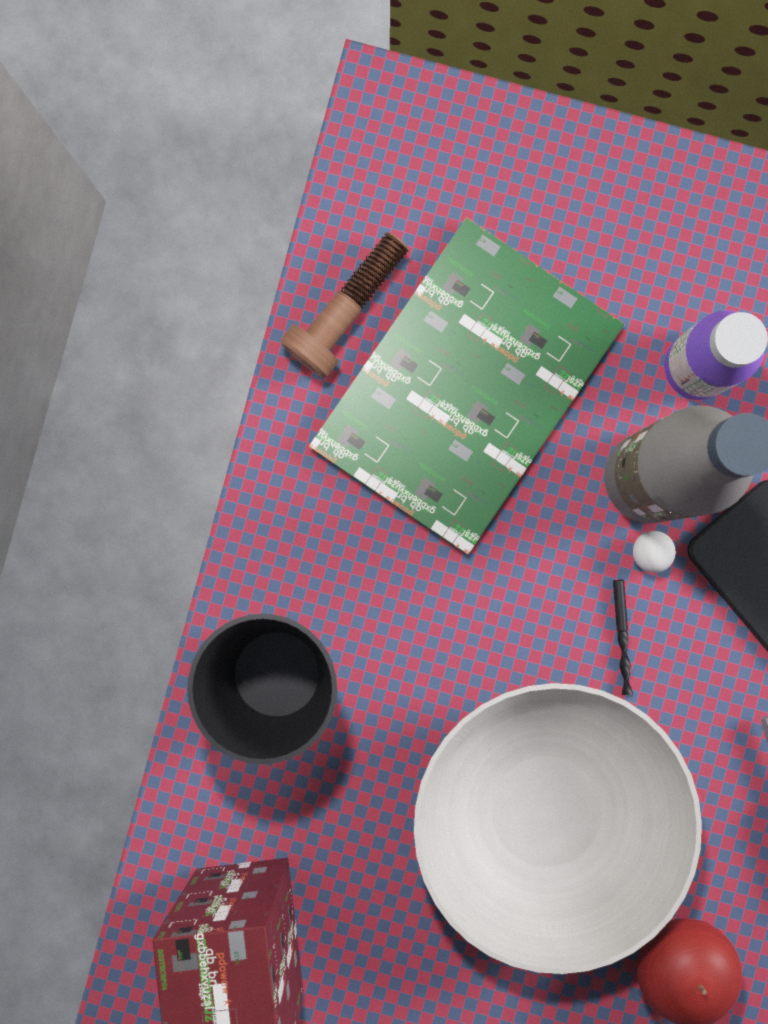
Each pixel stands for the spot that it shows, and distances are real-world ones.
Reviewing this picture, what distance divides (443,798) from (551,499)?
0.667 ft

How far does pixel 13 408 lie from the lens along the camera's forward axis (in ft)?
4.799

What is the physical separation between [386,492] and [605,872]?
279 mm

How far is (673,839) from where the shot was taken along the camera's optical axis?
2.676ft

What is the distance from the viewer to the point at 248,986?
68.6 cm

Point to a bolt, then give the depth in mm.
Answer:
(343, 308), 837 mm

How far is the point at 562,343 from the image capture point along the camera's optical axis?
2.801 feet

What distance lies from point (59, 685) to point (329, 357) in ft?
2.896

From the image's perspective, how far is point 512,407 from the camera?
0.852m

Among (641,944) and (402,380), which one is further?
(402,380)

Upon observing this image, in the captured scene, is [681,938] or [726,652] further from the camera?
[726,652]

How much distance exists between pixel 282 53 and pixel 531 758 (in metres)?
1.071

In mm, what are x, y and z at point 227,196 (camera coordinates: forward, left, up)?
(1607, 190, 383)

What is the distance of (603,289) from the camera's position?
86.7cm

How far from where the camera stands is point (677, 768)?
2.631 feet

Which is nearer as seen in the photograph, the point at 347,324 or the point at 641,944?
the point at 641,944

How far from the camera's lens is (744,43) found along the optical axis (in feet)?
3.522

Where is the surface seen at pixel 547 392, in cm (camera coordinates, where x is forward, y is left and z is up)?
(85.2, -10.5, 7.7)
